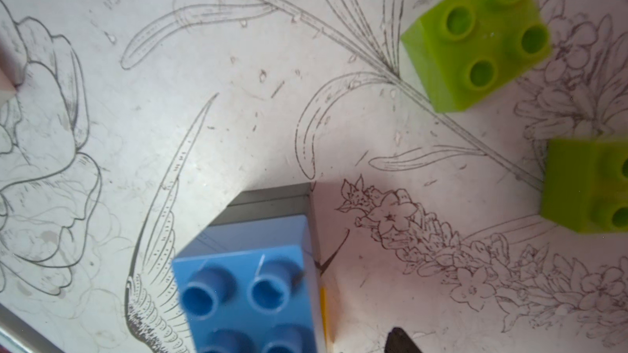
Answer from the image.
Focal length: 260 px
1. Which direction, right or left, gets the lime brick at [478, 40] over to the blue brick at [245, 273]?
left
2. Can you tell me whether moving the gripper 61 mm forward would bring its fingertips beyond the lime brick at [478, 40]? Write 1 for yes and 0 for no.
1
3. What vertical direction in the picture is the lime brick at [478, 40] from the blue brick at [245, 273], up or down?
up
